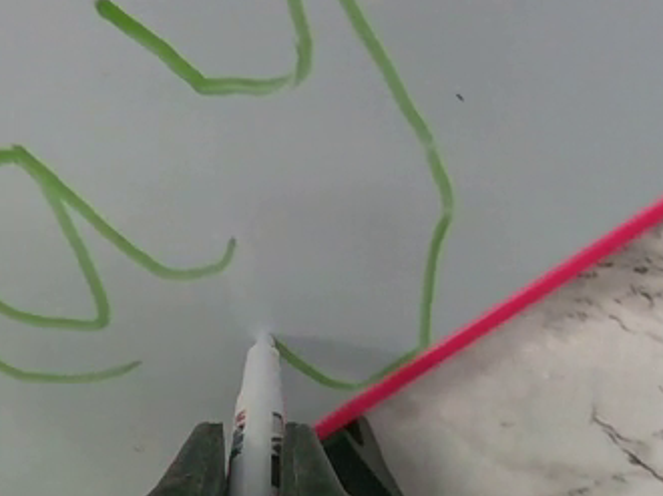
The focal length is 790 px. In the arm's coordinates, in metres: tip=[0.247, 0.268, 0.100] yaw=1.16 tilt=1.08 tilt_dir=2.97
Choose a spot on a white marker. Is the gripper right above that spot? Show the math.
White marker: pixel (258, 414)
Spot straight below the gripper: (372, 448)
Error right in the image ≈ 0.001 m
Error up in the image ≈ 0.005 m
Image right, in the arm's axes = (cos(yaw), sin(yaw)) = (cos(1.16), sin(1.16)) = (0.399, 0.917)
Image up, in the arm's axes = (-sin(yaw), cos(yaw)) = (-0.917, 0.399)
Move = error right × image right + error up × image up = 0.001 × (0.399, 0.917) + 0.005 × (-0.917, 0.399) = (-0.004, 0.003) m
Goal = tip + move = (0.247, 0.268) + (-0.004, 0.003) = (0.243, 0.271) m
Distance to move = √((-0.004)² + 0.003²) = 0.005 m
Lined up (within 0.02 m)? 0.005 < 0.02, so yes
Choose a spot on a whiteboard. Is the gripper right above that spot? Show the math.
Whiteboard: pixel (17, 133)
Spot straight below the gripper: (372, 448)
Error right in the image ≈ -0.042 m
Error up in the image ≈ 0.060 m
Image right, in the arm's axes = (cos(yaw), sin(yaw)) = (cos(1.16), sin(1.16)) = (0.399, 0.917)
Image up, in the arm's axes = (-sin(yaw), cos(yaw)) = (-0.917, 0.399)
Move = error right × image right + error up × image up = -0.042 × (0.399, 0.917) + 0.060 × (-0.917, 0.399) = (-0.072, -0.015) m
Goal = tip + move = (0.247, 0.268) + (-0.072, -0.015) = (0.175, 0.253) m
Distance to move = √((-0.072)² + (-0.015)²) = 0.074 m
Lined up (within 0.02 m)? 0.074 ≥ 0.02, so no
